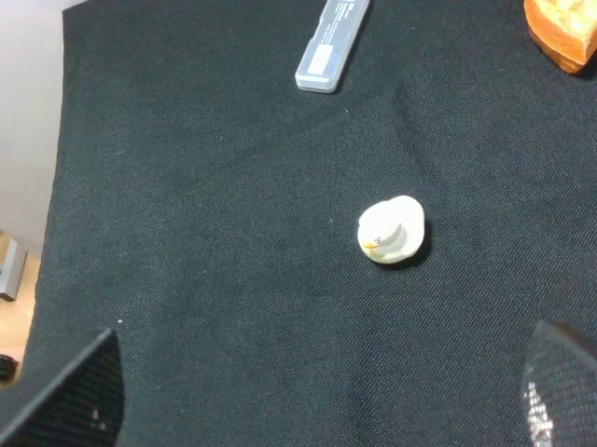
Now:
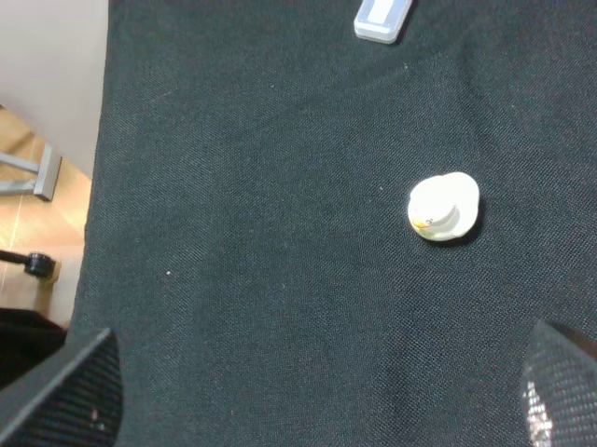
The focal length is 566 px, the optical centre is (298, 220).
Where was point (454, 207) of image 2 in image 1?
[400, 224]
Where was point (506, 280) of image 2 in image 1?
[460, 295]
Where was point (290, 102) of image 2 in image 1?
[239, 150]
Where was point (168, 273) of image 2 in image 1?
[119, 321]
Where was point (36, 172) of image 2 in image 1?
[1, 272]
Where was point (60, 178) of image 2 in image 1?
[24, 275]
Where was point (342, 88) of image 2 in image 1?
[288, 133]
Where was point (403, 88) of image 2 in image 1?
[345, 130]
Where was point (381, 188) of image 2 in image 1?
[331, 220]
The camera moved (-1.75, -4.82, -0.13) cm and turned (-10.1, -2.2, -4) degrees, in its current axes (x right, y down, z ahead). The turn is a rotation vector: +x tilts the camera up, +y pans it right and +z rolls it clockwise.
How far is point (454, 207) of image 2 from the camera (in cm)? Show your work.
In image 1: (400, 224)
Lens distortion: small
Corrected for the turn = (400, 224) rotated by (10.1, 2.2, 4) degrees = (427, 131)
Parallax in y = 131 - 207 = -76 px
Pixels from centre = 131 - 220 = -89 px
Depth = (focal length * move down - pixels from centre * move ahead) / parallax = (566 * (-4.82) - (-89) * (-0.13)) / (-76) = (-2728.12 - 11.57) / (-76) = -2739.69 / (-76) = 36.0 cm
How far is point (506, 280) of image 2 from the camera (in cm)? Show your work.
In image 1: (460, 295)
Lens distortion: small
Corrected for the turn = (460, 295) rotated by (10.1, 2.2, 4) degrees = (480, 207)
Parallax in y = 207 - 280 = -73 px
Pixels from centre = 207 - 220 = -13 px
Depth = (focal length * move down - pixels from centre * move ahead) / parallax = (566 * (-4.82) - (-13) * (-0.13)) / (-73) = (-2728.12 - 1.69) / (-73) = -2729.81 / (-73) = 37.4 cm
